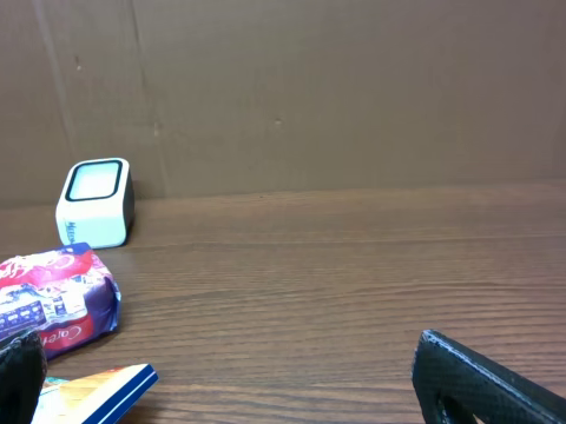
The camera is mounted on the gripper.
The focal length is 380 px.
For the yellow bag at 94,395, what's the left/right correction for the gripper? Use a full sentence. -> To line the gripper up with the yellow bag at 94,395, it needs to move 8.2 cm left.
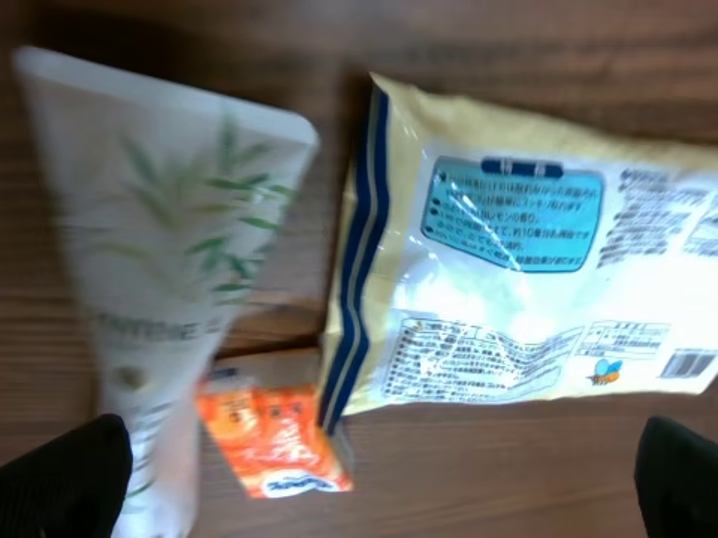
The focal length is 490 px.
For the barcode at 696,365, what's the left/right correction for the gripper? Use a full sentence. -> To line the gripper up with the barcode at 696,365, it needs to move 15.1 cm right.
